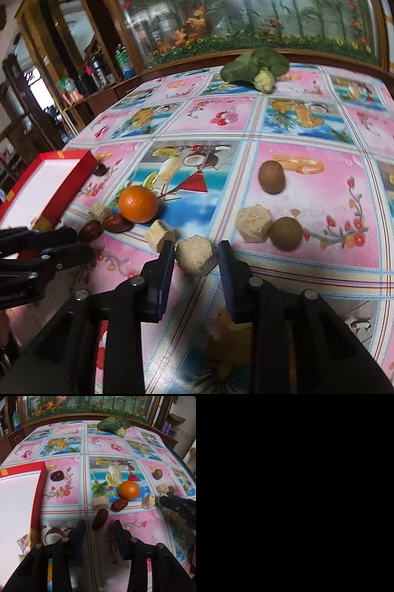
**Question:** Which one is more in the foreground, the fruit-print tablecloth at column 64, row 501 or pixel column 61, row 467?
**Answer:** the fruit-print tablecloth at column 64, row 501

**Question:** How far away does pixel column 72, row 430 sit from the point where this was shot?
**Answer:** approximately 0.330 metres

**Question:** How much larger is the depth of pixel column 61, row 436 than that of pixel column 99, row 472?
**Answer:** approximately 0.103 metres

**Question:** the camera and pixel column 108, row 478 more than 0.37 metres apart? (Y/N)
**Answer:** N

